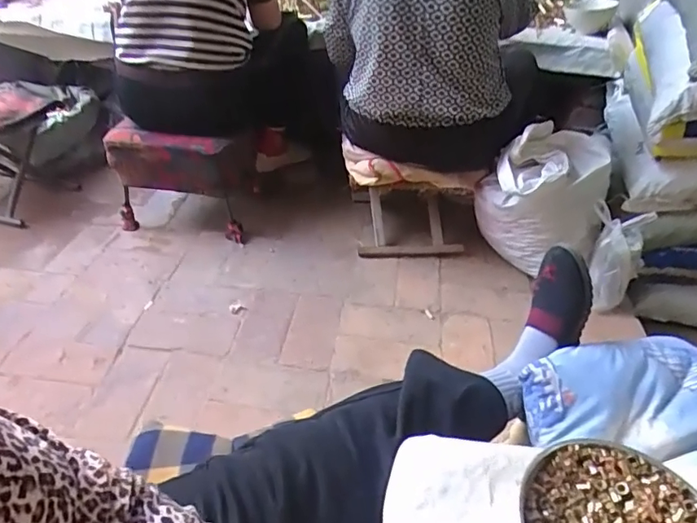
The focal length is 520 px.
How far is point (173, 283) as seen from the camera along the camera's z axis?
1295 mm

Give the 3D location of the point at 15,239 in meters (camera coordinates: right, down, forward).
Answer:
(-0.897, -0.060, 1.369)

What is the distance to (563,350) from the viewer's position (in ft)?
2.462

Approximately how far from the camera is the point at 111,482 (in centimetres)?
32.8

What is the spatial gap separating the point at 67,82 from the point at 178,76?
25.80 inches

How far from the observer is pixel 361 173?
4.294ft

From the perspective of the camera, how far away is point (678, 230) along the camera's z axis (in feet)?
4.246

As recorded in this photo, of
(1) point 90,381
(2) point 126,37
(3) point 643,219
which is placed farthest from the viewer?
(3) point 643,219

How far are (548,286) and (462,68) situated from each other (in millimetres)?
611

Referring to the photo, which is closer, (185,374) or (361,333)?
(185,374)

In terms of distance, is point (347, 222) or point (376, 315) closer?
point (376, 315)

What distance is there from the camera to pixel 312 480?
0.486 m

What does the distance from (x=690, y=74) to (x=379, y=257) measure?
31.79 inches

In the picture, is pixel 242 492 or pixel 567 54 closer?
pixel 242 492

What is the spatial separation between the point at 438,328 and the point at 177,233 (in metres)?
0.757

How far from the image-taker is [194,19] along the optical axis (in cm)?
114.6

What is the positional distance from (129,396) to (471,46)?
1.047 metres

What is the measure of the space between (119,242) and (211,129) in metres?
0.406

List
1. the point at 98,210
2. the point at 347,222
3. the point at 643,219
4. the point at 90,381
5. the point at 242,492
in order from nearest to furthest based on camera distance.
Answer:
the point at 242,492 → the point at 90,381 → the point at 643,219 → the point at 98,210 → the point at 347,222

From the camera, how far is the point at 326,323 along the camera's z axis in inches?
47.73

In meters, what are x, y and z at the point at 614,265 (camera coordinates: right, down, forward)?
(0.643, 0.011, 1.279)

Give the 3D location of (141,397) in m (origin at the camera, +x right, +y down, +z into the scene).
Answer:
(-0.417, 0.273, 1.032)

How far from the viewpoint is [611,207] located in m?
1.300
